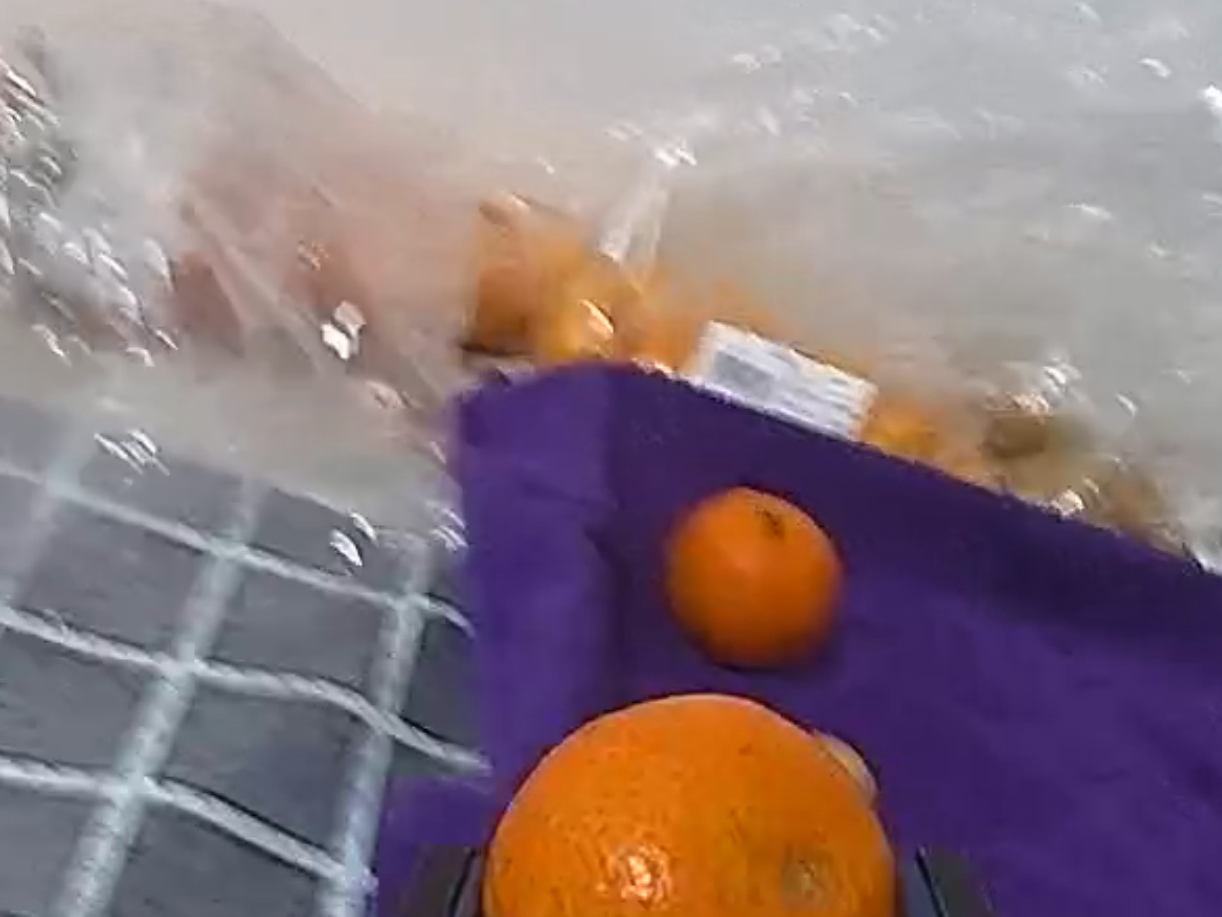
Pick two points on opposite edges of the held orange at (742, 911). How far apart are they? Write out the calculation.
Physical size ≈ 3.7 cm
Opposite edges: (484, 911), (898, 911)
Size in the image = 898 - 484 = 414 px
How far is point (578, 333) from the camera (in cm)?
41.7
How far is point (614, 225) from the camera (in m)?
0.43
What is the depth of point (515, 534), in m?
0.28
